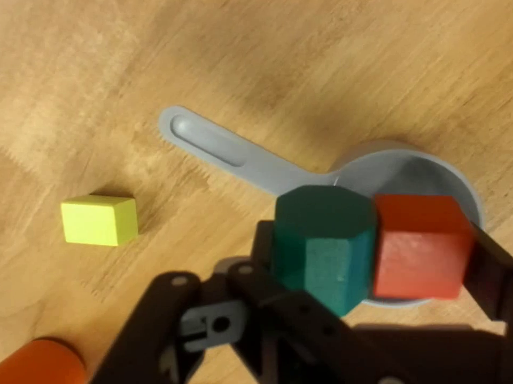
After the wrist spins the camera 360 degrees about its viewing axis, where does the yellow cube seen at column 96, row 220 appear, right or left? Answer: Left.
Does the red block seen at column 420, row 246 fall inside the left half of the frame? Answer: No.
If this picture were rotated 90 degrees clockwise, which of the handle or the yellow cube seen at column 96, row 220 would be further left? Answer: The yellow cube.
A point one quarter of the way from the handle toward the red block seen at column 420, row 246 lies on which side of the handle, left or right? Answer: Right.
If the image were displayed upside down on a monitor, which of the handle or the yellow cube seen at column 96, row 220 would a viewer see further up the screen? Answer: The yellow cube.
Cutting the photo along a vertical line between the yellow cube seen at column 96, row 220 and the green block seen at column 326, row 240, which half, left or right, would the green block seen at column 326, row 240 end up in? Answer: Right.
